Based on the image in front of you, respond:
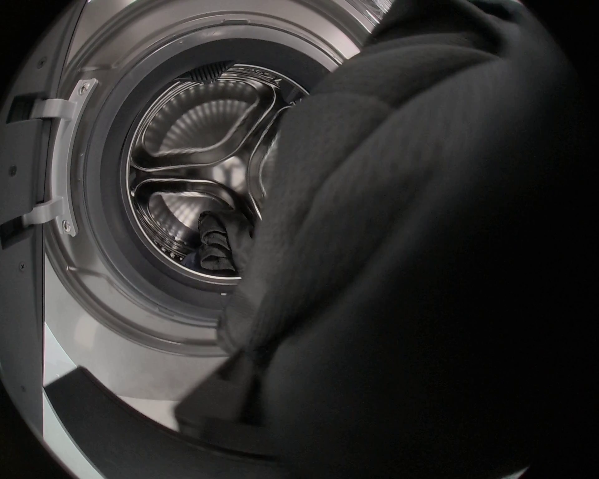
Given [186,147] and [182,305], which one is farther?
[186,147]

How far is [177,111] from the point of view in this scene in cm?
24.3

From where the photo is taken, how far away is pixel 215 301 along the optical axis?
0.181 m

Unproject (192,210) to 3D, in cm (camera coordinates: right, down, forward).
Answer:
(-26.7, -7.0, 35.9)

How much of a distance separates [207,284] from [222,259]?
5.7 centimetres

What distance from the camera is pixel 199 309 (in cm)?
15.6

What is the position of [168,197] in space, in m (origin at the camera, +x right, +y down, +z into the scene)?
(-0.314, -0.098, 0.318)

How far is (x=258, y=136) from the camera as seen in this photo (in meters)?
0.340

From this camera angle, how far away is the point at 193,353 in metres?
0.167

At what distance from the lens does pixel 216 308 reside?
0.172m

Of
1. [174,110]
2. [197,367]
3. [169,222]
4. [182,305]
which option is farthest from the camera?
[169,222]

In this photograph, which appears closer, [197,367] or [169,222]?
[197,367]

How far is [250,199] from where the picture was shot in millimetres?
402

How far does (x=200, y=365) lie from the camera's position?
182 mm

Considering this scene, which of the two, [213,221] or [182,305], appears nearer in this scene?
[182,305]

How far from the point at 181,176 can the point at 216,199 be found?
0.333ft

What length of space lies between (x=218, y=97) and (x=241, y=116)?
2.81 inches

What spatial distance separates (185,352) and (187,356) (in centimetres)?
1.1

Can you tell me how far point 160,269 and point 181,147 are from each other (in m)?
0.287

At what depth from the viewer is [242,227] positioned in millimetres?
288

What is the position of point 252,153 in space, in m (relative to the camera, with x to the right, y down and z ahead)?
(-0.109, -0.199, 0.347)

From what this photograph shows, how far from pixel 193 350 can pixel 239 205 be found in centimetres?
33.0

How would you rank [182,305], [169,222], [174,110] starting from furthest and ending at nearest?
[169,222], [174,110], [182,305]
